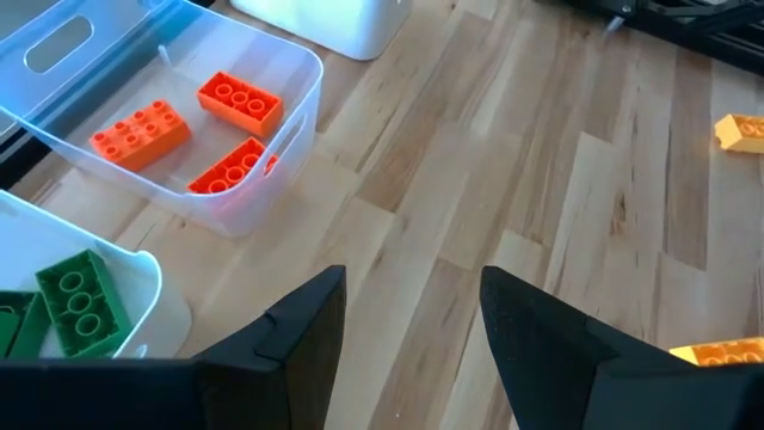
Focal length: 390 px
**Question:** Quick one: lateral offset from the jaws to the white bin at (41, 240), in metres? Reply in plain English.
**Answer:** I need to move sideways to line up with the white bin at (41, 240), and the move is 0.258 m to the left.

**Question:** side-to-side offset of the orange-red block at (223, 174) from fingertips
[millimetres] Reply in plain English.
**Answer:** The left/right gap between the gripper fingers and the orange-red block at (223, 174) measures 137 mm to the left.

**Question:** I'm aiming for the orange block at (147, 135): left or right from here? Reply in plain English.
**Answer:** Relative to my fingers, the orange block at (147, 135) is on my left.

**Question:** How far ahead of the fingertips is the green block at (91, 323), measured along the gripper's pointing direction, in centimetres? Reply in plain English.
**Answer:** Projected onto the approach axis, the distance from the fingertips to the green block at (91, 323) comes to 10.7 cm.

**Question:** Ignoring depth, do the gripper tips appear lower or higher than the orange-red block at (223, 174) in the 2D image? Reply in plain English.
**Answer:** The gripper tips are lower in the 2D image.

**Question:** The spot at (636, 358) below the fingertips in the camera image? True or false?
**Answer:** True.

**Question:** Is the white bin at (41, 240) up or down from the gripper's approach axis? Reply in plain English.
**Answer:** To aim directly at the white bin at (41, 240), the end effector must shift, in its own frame, down.

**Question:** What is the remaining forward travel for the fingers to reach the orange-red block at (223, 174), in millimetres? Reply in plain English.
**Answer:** The remaining forward travel before the fingers are even with the orange-red block at (223, 174) is 198 mm.

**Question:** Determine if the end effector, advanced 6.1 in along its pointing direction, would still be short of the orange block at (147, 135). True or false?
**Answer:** true

